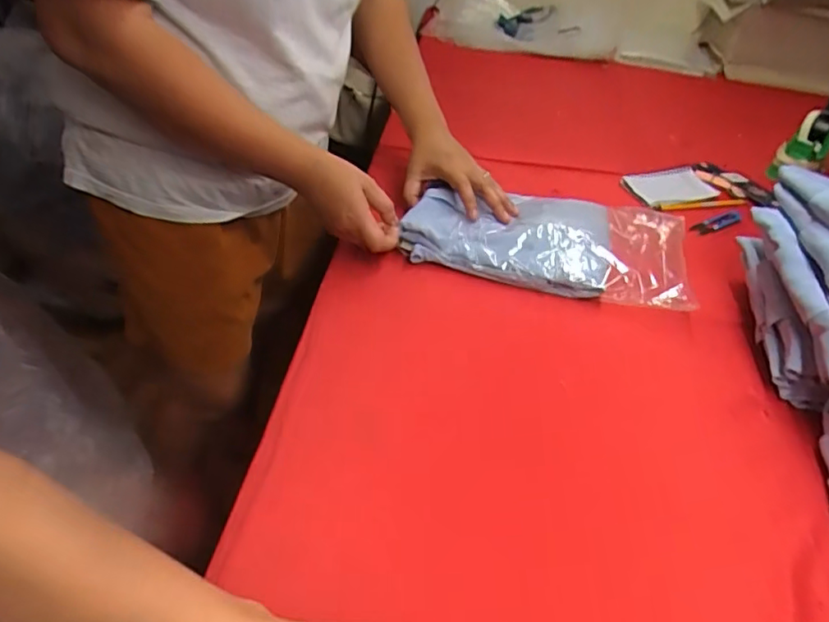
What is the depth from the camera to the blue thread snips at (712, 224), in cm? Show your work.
Opposite edges: (691, 230), (739, 212)
Physical span across the line of sight ≈ 7.7 cm
Apparent span = √((739 − 691)² + (230 − 212)²) = 51 px
Focal length ≈ 550 px
Distance from the camera = focal length × physical span ÷ apparent span = 550 × 7.7 ÷ 51 = 83.0 cm
